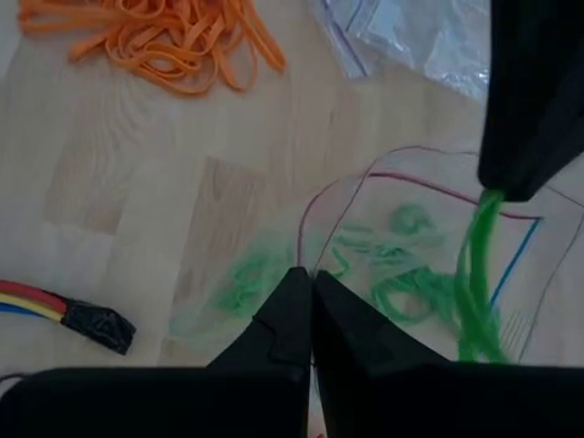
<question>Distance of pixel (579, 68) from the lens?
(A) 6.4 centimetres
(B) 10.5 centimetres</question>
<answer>(B) 10.5 centimetres</answer>
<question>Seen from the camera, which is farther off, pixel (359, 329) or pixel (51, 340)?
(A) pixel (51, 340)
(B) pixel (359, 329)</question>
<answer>(A) pixel (51, 340)</answer>
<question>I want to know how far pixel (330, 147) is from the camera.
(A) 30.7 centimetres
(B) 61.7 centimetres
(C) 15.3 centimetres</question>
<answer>(A) 30.7 centimetres</answer>
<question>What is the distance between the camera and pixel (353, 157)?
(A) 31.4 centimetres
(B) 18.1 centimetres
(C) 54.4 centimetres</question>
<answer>(A) 31.4 centimetres</answer>
